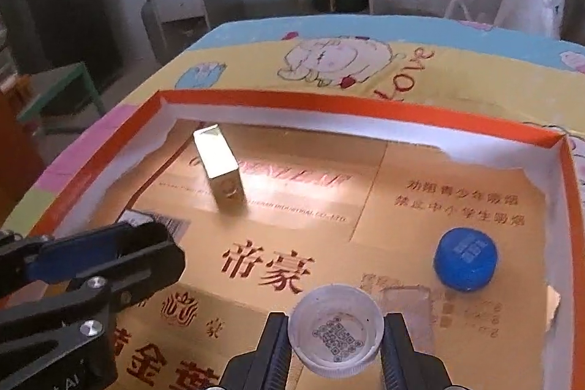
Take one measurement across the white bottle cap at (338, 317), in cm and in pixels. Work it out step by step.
Actual size ≈ 3.0 cm
Opposite edges: (320, 375), (349, 286)
Size in the image = √((349 − 320)² + (375 − 286)²) = 94 px
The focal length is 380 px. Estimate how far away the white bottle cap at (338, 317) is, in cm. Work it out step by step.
Distance = focal length × actual size ÷ size in the image = 380 × 3.0 ÷ 94 = 12.1 cm
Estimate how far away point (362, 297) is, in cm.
11.9
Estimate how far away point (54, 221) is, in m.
0.196
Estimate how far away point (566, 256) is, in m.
0.158
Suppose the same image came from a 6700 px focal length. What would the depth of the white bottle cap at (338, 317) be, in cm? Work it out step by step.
Distance = focal length × actual size ÷ size in the image = 6700 × 3.0 ÷ 94 = 213.8 cm
